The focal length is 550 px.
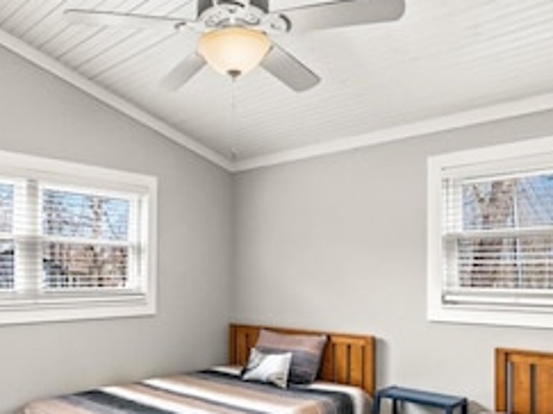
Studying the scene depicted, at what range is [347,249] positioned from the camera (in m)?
4.13

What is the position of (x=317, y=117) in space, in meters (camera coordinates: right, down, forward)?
(0.25, -0.58, 3.99)

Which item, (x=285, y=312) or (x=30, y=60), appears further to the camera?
(x=285, y=312)

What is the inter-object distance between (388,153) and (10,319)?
2752 mm

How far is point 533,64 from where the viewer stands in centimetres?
316

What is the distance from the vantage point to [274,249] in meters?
4.59

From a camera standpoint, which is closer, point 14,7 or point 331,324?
point 14,7

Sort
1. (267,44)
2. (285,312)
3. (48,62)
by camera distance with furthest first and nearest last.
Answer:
(285,312) > (48,62) > (267,44)

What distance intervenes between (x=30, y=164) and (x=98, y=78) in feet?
2.57

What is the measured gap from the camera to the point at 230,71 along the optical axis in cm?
232

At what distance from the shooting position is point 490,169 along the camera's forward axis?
358cm

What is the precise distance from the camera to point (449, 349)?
3.58m

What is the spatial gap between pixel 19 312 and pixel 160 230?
128 centimetres

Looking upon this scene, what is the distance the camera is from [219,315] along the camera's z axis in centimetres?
474

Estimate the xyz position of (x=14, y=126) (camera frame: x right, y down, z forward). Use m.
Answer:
(-1.66, -0.48, 3.41)

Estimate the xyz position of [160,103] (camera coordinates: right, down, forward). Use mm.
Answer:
(-867, -710, 4067)

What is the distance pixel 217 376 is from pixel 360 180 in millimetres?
1808

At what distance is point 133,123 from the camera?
4156 mm

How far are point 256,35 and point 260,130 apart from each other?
82.0 inches

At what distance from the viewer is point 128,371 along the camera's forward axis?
3.91 m

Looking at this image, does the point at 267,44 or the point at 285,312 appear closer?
the point at 267,44

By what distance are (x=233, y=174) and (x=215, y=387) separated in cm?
201

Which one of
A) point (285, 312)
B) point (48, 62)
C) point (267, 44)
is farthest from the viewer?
point (285, 312)
